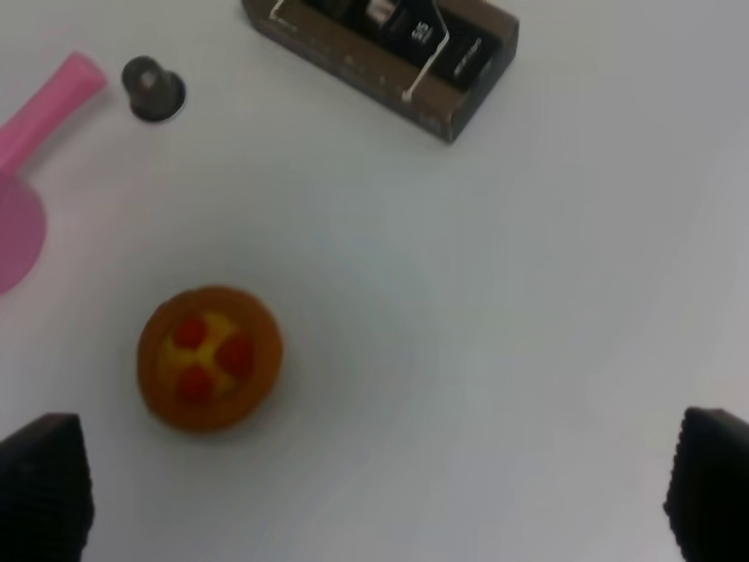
Right now, the brown box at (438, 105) is 0.276 m from the gripper tips.
